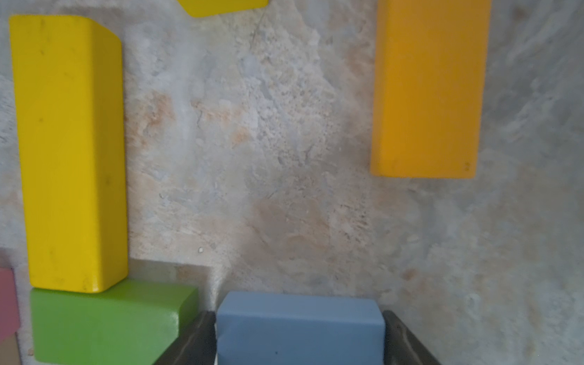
Operator: Estimate how far from the lens the spot at pixel (552,84) is. Use cm. No need to be exact.
Robot: 8
Operator: Estimate how far from the lens the spot at pixel (224,131) is. Use cm. No need to be exact.
Robot: 9
Operator: Estimate how far from the lens the spot at pixel (467,153) is. Use cm. No need to be exact.
Robot: 7
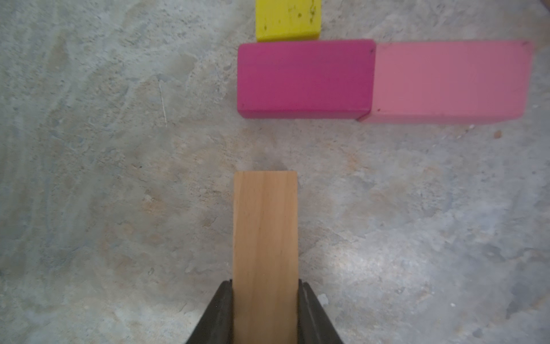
Operator: Estimate how far from the lens the spot at pixel (186,34) is. Use cm. No need to be exact.
Robot: 10
Operator: Estimate how far from the lens the spot at pixel (432,305) is. Use cm. No need to be exact.
Robot: 10
Operator: Estimate how far from the lens the spot at pixel (93,255) is. Use cm. No need to be exact.
Robot: 12
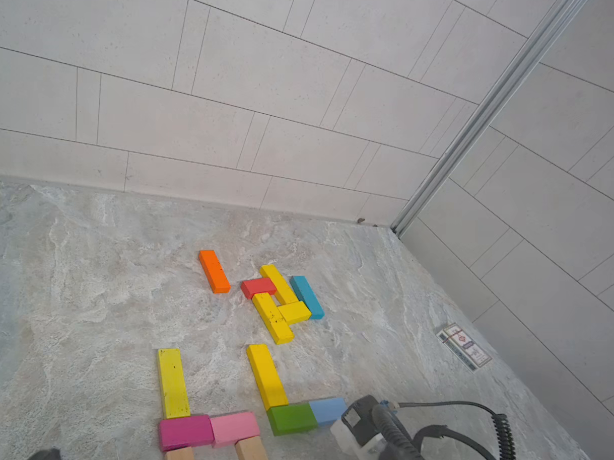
Operator: Estimate how far from the lens the spot at pixel (479,232) is. Use cm. No need to be exact.
Robot: 92
Operator: Estimate how far from the lens the spot at pixel (178,121) is. Use cm. No need to be exact.
Robot: 61
Operator: Estimate how far from the lens the spot at pixel (255,367) is. Use cm. No need to be exact.
Robot: 45
